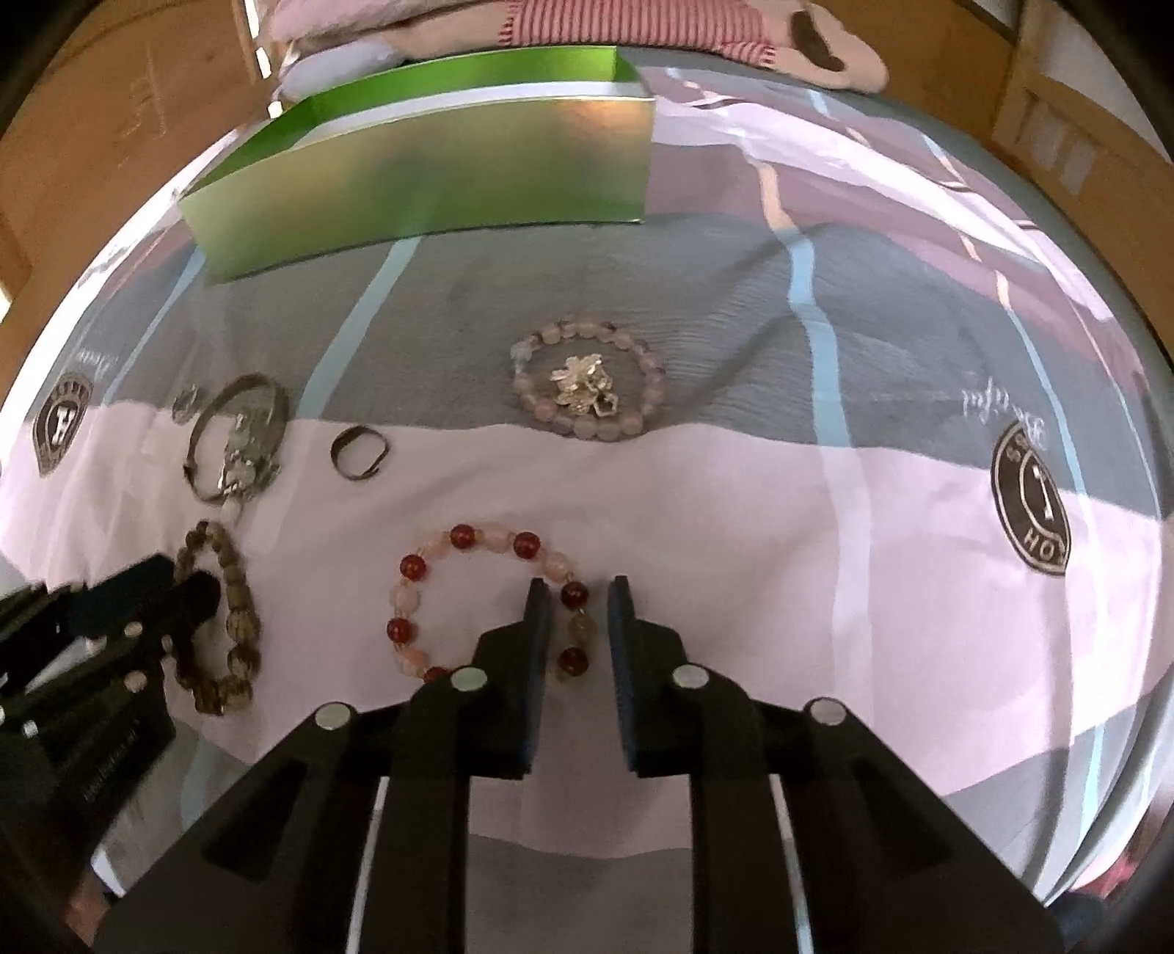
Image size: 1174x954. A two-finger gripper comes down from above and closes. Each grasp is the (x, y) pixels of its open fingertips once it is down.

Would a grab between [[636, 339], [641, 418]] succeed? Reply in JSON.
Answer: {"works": false, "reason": "misses"}

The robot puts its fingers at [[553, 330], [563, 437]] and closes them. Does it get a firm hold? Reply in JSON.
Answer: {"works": true}

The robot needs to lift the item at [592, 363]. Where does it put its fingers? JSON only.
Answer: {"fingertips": [[568, 342], [576, 418]]}

